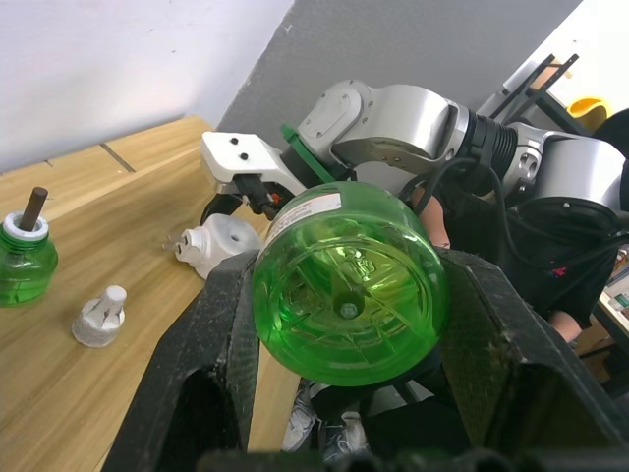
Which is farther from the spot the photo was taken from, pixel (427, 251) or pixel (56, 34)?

pixel (56, 34)

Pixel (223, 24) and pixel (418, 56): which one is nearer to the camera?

pixel (223, 24)

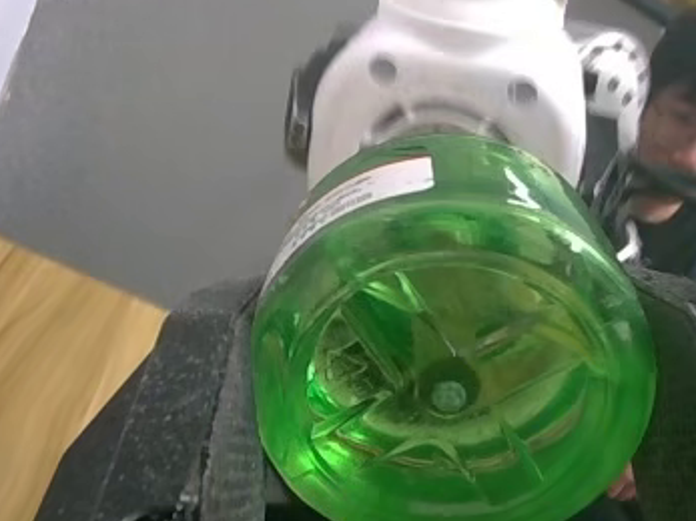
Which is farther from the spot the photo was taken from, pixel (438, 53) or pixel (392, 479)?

pixel (438, 53)

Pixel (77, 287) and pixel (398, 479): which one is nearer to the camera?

pixel (398, 479)

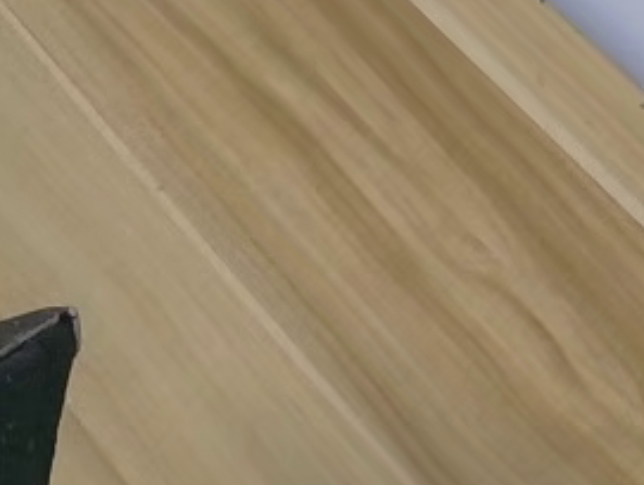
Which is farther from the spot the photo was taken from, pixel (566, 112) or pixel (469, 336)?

pixel (566, 112)

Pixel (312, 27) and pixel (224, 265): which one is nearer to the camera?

pixel (224, 265)

